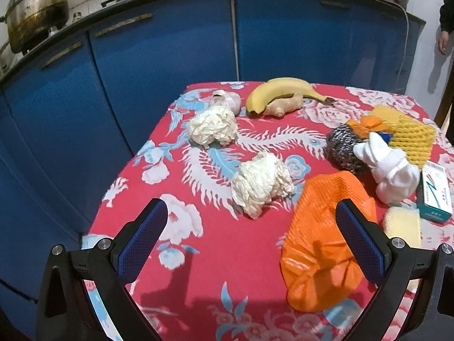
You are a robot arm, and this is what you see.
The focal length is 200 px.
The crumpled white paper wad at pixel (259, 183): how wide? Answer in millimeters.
62 millimeters
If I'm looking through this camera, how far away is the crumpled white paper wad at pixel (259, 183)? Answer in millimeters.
174 millimeters
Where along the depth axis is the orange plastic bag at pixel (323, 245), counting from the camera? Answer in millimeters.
146 millimeters
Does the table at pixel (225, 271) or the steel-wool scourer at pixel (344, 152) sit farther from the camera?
the steel-wool scourer
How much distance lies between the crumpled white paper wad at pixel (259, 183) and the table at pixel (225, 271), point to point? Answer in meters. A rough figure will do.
0.09 meters
